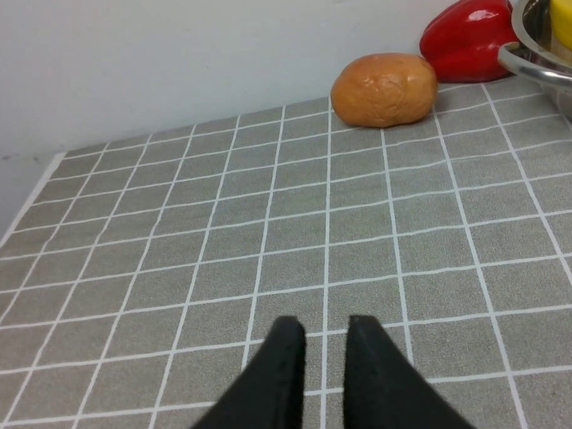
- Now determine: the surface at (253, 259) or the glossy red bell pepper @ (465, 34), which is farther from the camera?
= glossy red bell pepper @ (465, 34)
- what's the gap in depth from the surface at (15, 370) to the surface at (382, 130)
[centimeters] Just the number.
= 12.1
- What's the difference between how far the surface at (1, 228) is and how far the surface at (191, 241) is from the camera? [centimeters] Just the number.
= 25.3
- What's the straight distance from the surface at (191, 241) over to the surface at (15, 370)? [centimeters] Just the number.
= 14.0
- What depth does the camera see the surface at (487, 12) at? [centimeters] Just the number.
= 46.5
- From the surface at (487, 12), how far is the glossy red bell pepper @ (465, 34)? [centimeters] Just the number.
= 2.3
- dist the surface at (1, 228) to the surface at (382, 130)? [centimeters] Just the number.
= 46.7
